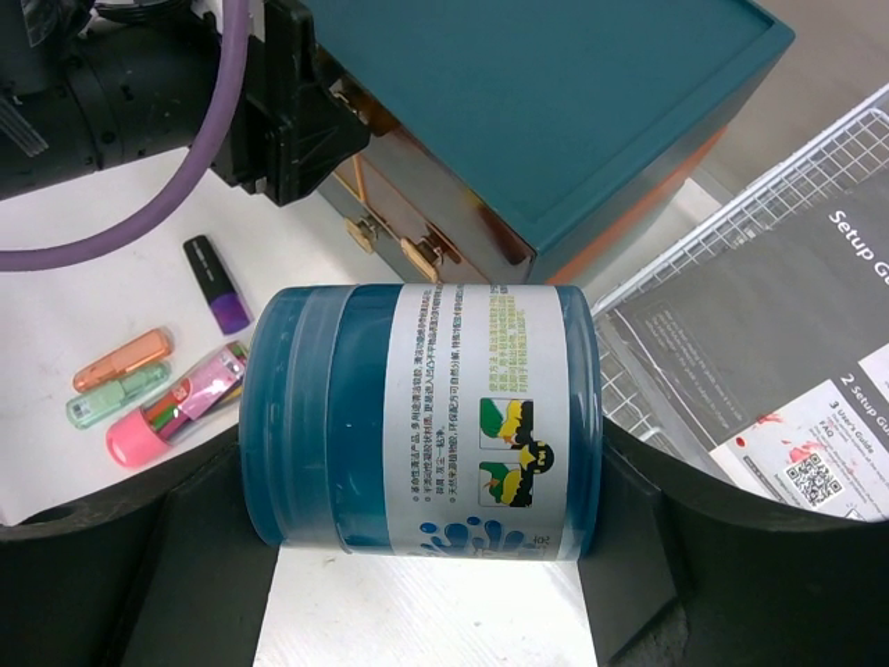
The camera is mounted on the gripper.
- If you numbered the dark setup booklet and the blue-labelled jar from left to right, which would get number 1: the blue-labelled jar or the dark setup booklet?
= the blue-labelled jar
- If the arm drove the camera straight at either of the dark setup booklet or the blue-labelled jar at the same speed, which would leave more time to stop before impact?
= the dark setup booklet
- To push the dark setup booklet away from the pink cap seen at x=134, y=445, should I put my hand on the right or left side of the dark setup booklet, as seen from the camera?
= left
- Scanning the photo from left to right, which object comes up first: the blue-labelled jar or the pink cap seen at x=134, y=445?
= the pink cap
